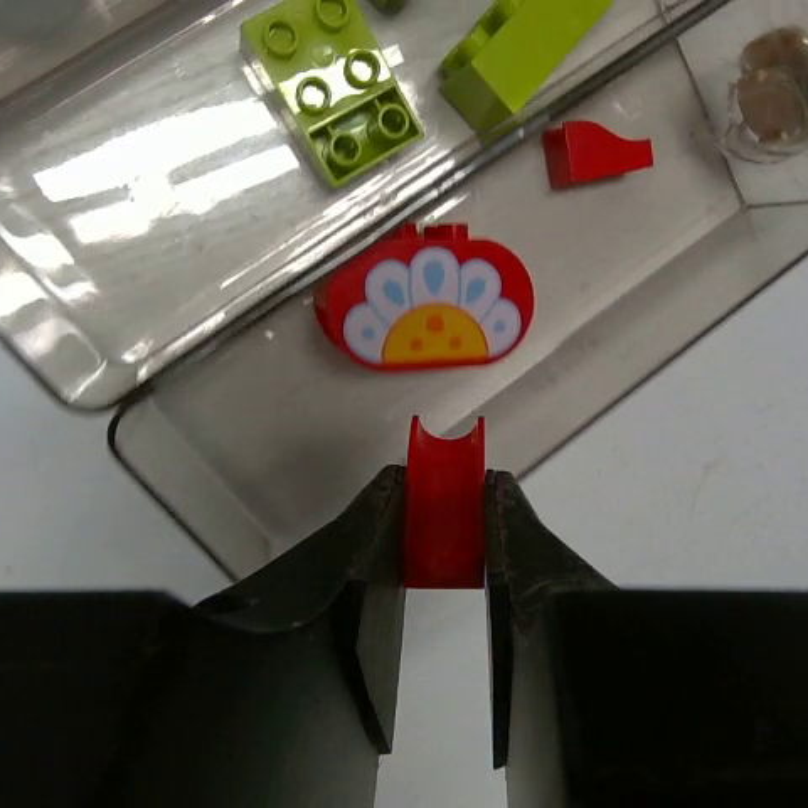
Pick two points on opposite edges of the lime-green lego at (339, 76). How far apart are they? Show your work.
Real span ≈ 3.3 cm
Edge pixels: (281, 110), (382, 52)
Apparent span = √((382 − 281)² + (110 − 52)²) = 116 px
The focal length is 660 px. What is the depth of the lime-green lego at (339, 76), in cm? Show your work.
Depth = focal length × real span / apparent span = 660 × 3.3 / 116 = 18.8 cm
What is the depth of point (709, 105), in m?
0.241
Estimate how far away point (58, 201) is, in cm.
18.6
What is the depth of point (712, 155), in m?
0.253
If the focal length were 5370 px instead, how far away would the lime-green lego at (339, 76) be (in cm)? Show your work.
Depth = focal length × real span / apparent span = 5370 × 3.3 / 116 = 152.8 cm
